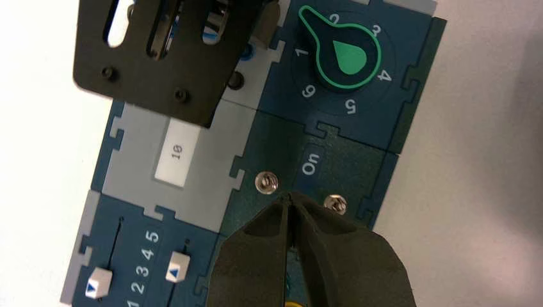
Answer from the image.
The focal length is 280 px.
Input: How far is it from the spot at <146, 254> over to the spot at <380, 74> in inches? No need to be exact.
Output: 9 inches
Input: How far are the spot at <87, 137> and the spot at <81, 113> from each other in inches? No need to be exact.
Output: 1 inch
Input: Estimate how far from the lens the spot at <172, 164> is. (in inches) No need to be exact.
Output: 8 inches
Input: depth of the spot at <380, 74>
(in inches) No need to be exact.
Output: 8 inches
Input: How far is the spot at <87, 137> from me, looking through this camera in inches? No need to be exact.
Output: 12 inches
